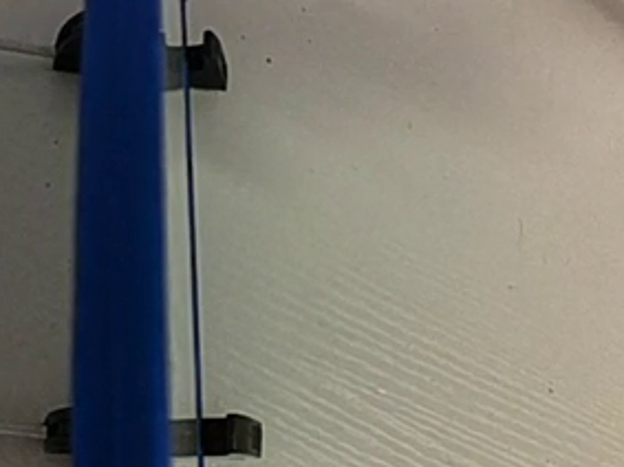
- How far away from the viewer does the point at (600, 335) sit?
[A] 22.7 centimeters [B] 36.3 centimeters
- B
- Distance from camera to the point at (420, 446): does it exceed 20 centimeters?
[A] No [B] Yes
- B
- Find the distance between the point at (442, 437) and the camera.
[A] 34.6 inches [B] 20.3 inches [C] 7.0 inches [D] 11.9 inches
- D
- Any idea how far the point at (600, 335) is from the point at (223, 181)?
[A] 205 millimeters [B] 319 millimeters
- A
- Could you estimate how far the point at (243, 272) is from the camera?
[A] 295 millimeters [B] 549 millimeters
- A
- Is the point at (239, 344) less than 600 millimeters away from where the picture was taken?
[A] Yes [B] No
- A
